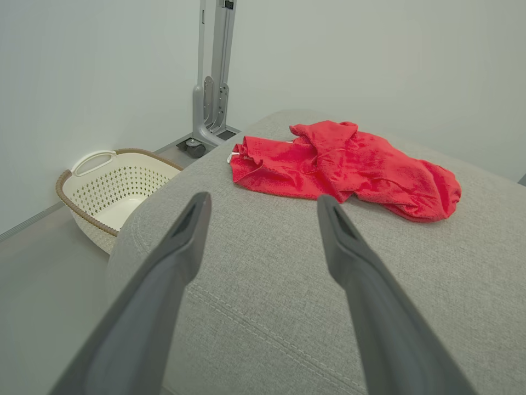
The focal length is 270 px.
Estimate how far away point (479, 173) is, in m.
0.433
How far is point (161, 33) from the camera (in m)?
0.625
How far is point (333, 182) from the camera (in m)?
0.303
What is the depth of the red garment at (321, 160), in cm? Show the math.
Real size ≈ 27.4 cm
Endpoints: (237, 144), (459, 186)
Apparent size = √((459 - 237)² + (186 - 144)²) = 226 px
Depth = focal length · real size / apparent size = 270 · 27.4 / 226 = 32.7 cm
